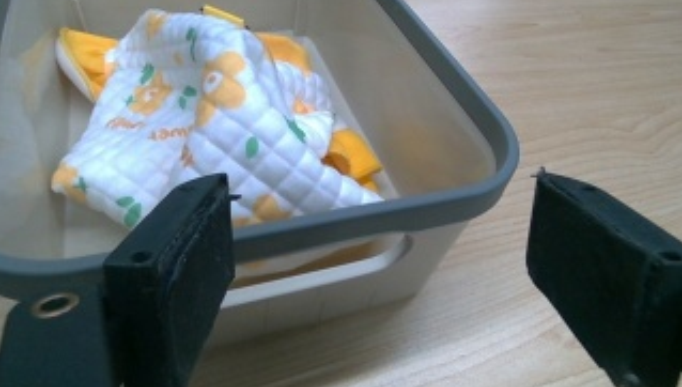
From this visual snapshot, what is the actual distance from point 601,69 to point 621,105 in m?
0.056

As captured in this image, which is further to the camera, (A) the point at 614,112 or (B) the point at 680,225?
(A) the point at 614,112

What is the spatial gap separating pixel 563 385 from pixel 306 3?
11.72 inches

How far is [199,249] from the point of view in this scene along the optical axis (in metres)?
0.081

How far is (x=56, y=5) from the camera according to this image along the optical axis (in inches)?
11.06

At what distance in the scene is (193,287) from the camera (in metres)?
0.078

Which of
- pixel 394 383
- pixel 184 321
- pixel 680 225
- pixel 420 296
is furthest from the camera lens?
pixel 680 225

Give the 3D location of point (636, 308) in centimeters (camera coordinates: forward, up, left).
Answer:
(7.2, -1.8, -4.5)

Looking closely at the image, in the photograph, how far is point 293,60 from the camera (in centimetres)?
26.9

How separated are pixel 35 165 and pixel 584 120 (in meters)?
0.364

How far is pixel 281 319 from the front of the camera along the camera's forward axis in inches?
7.68

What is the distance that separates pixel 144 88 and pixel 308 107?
0.091 metres

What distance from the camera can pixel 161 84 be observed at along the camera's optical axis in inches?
9.72

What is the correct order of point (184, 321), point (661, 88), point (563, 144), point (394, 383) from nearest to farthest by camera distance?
point (184, 321), point (394, 383), point (563, 144), point (661, 88)

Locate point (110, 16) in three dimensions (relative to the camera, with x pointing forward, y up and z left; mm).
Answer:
(311, 122, 159)

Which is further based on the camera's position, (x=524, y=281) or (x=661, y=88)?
(x=661, y=88)

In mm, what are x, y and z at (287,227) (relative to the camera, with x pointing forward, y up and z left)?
(135, -10, 16)

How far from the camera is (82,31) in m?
0.301

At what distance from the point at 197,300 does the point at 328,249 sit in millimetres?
71

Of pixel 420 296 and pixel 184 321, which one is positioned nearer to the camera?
pixel 184 321

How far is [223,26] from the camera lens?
0.628 feet

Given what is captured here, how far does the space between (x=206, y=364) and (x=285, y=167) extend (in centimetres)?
9.1

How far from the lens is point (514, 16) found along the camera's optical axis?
1.530ft
